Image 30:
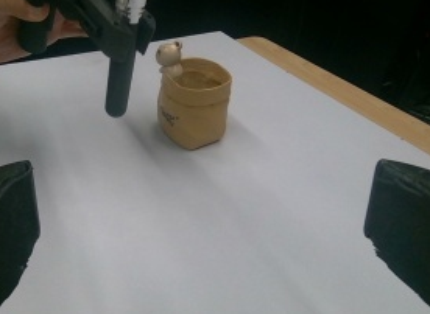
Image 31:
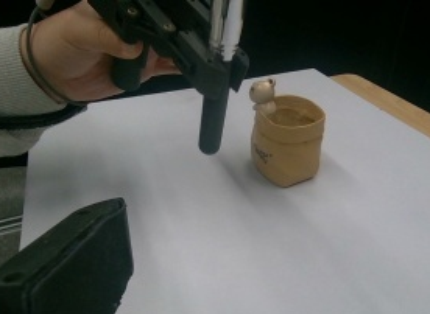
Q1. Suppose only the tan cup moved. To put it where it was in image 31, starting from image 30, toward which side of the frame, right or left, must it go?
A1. right

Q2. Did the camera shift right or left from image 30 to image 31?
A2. left

